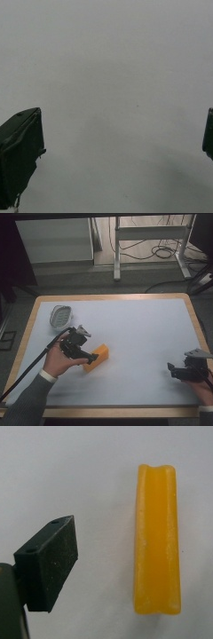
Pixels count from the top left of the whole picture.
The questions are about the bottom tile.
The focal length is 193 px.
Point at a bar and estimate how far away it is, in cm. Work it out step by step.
Pixel: (157, 541)
Edges: (157, 467), (157, 612)
Apparent size = 612 - 467 = 145 px
True size ≈ 10.4 cm
Distance from the camera = focal length · true size / apparent size = 193 · 10.4 / 145 = 13.8 cm
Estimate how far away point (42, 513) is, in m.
0.21
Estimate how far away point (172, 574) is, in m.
0.12
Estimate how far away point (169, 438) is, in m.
0.24
